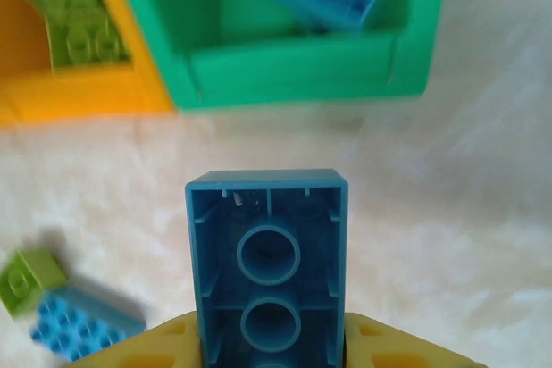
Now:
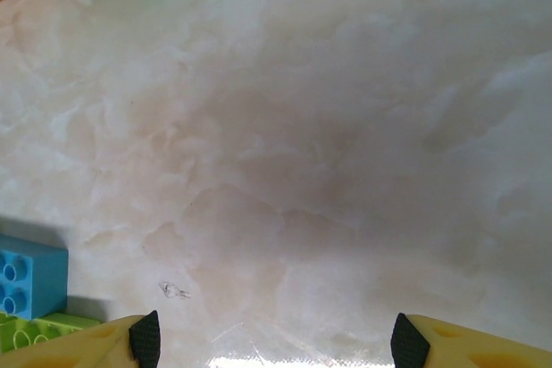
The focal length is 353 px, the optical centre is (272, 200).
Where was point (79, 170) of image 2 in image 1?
[173, 260]
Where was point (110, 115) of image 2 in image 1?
hidden
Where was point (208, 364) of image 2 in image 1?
out of view
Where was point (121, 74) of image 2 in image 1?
hidden
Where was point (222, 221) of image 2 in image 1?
hidden
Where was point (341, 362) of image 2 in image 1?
out of view
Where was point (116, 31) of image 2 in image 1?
[233, 163]
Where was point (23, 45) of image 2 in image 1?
[141, 142]
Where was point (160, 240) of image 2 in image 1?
hidden
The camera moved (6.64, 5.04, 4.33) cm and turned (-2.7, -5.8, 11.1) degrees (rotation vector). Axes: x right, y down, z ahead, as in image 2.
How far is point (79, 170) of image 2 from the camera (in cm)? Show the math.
Match in image 1: (173, 260)
Lens distortion: small
With the camera's turn undone = (173, 260) rotated by (2.7, 5.8, -11.1) degrees = (222, 256)
Parallax in x = 222 − 79 = 143 px
Pixels from centre = 222 − 272 = -50 px
Depth = (focal length × move right − pixels from centre × move ahead) ÷ parallax = (353 × 6.64 − (-50) × 4.33) ÷ 143 = (2343.92 − (-216.5)) ÷ 143 = 2560.42 ÷ 143 = 17.9 cm
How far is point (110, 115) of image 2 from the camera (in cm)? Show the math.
Match in image 1: hidden, so can't triangulate
Estimated depth ≈ 16.7 cm
